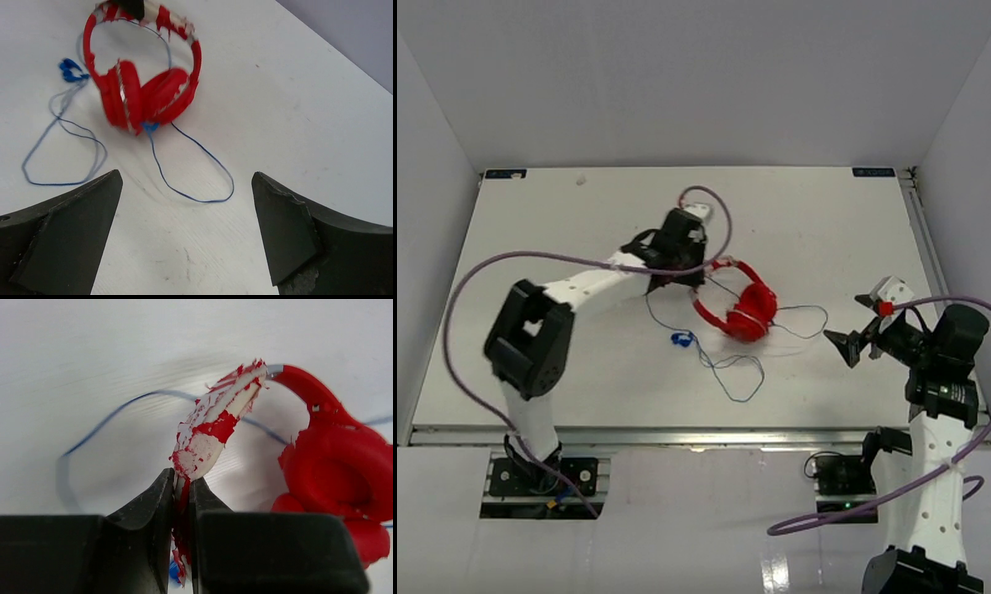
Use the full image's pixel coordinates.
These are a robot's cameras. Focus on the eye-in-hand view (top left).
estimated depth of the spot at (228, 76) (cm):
45
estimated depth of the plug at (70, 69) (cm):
39
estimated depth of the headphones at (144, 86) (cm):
31
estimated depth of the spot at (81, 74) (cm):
39
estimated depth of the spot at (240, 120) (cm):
41
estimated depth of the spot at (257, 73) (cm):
47
